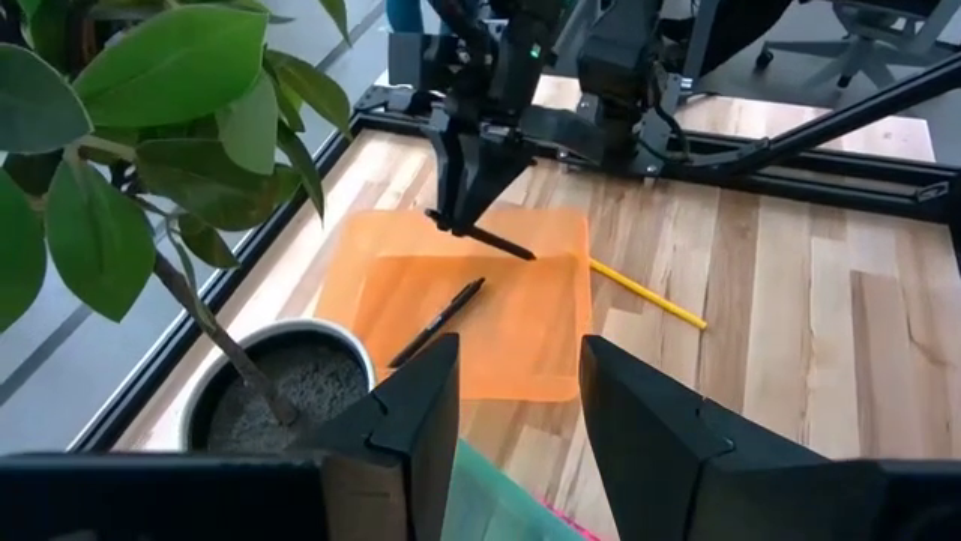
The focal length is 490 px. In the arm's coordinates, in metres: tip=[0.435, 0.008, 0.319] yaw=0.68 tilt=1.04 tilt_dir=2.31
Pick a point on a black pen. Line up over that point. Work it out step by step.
Black pen: pixel (499, 242)
Spot straight below the gripper: below the image
Error right in the image ≈ -0.024 m
Error up in the image ≈ 0.291 m
Image right, in the arm's axes = (cos(yaw), sin(yaw)) = (cos(0.68), sin(0.68)) = (0.778, 0.629)
Image up, in the arm's axes = (-sin(yaw), cos(yaw)) = (-0.629, 0.778)
Move = error right × image right + error up × image up = -0.024 × (0.778, 0.629) + 0.291 × (-0.629, 0.778) = (-0.202, 0.211) m
New position = tip + move = (0.435, 0.008) + (-0.202, 0.211) = (0.233, 0.219) m
Length of the move = √((-0.202)² + 0.211²) = 0.292 m
Lined up already (within 0.02 m)? 0.292 ≥ 0.02, so no
